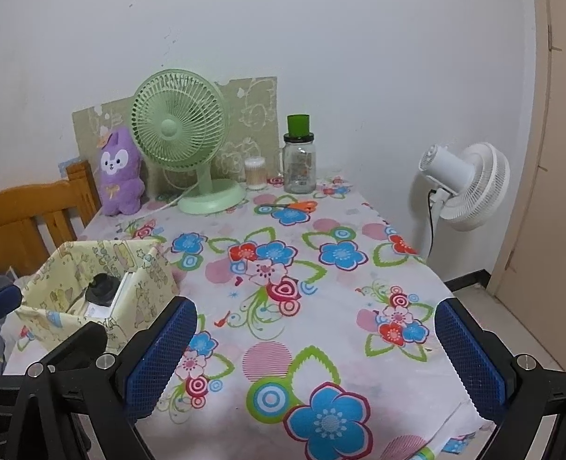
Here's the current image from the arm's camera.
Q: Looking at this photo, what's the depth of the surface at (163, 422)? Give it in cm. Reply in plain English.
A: Depth: 23.6 cm.
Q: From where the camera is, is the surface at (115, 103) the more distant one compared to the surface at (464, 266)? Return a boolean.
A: False
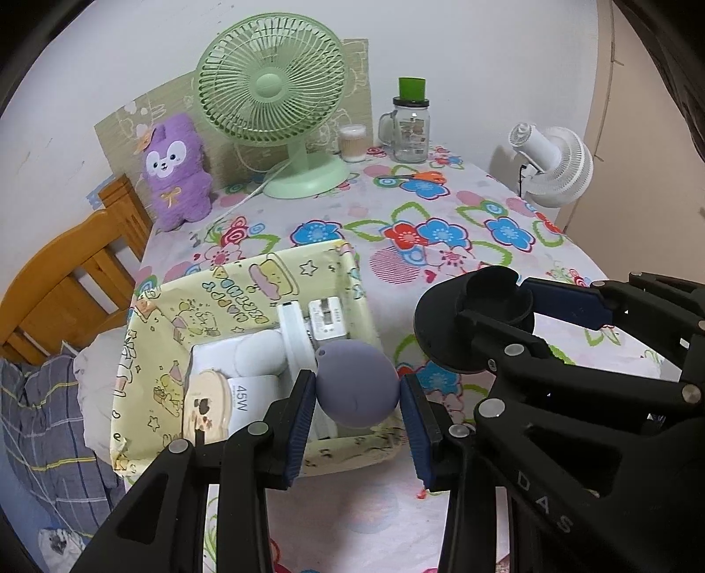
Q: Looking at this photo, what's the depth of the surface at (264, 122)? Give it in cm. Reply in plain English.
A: Depth: 28.9 cm.
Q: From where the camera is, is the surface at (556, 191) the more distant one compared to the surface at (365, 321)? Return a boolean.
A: True
